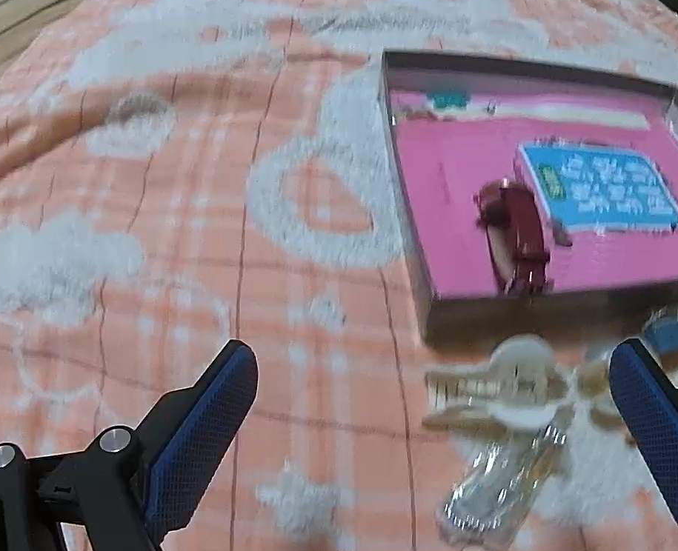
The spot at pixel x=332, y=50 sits 15.0 in from the camera.
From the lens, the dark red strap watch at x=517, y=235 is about 7.7 in away.
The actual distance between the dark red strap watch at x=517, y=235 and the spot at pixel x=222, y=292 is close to 5.8 in.
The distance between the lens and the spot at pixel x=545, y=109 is 13.4 in.
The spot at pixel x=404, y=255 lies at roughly 9.9 in from the camera.
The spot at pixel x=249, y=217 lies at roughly 10.4 in from the camera.
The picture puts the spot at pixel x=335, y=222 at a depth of 10.4 in.
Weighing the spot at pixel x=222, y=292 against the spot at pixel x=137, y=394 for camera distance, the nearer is the spot at pixel x=137, y=394.
